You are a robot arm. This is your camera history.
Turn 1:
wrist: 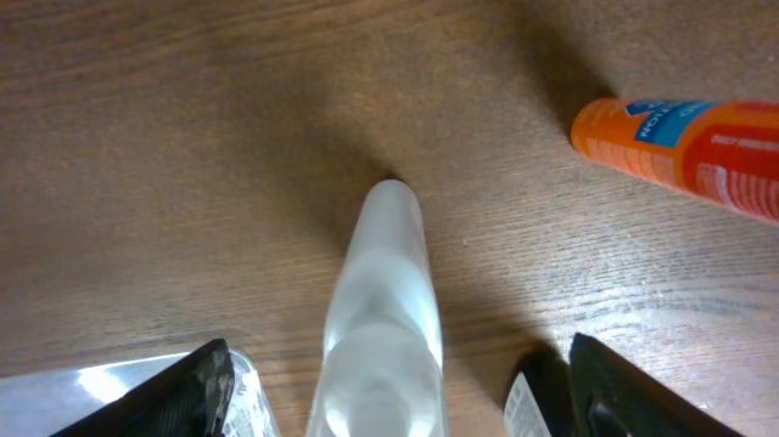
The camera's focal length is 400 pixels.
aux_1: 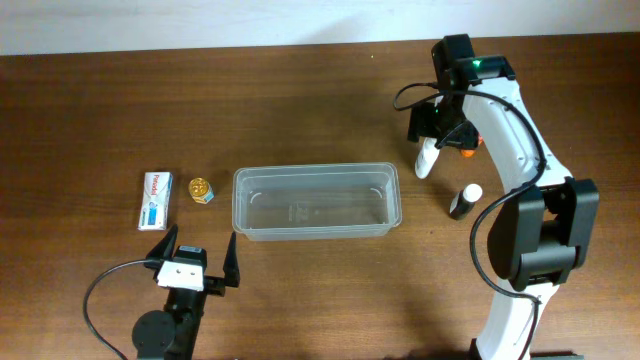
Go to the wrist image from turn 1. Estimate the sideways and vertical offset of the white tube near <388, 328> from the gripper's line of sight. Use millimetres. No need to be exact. 1 right, then 8 up
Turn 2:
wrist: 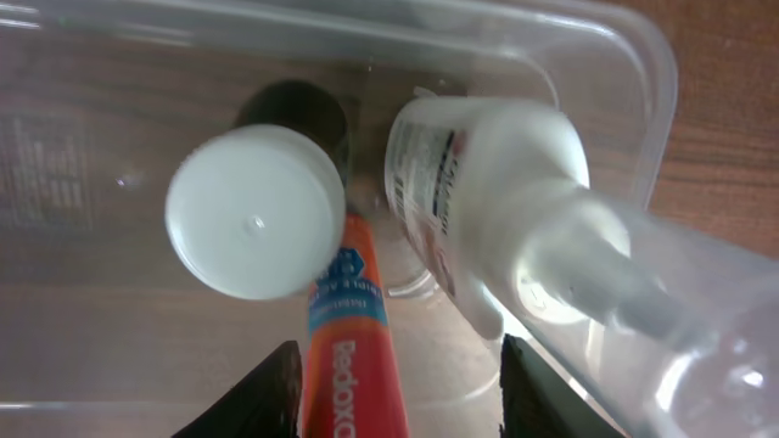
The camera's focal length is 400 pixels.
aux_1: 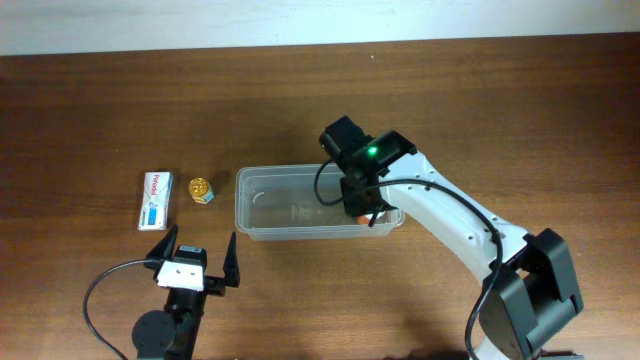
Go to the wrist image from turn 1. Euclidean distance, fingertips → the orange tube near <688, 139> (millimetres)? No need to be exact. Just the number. 101
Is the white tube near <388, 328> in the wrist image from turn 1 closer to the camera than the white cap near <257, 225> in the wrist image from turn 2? no
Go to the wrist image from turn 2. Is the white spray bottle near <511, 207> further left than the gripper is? no
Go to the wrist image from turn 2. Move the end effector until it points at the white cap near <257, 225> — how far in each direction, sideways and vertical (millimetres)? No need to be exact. 22 left, then 42 up
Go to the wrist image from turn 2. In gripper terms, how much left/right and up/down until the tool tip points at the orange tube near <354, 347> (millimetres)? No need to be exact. 7 left, then 3 up
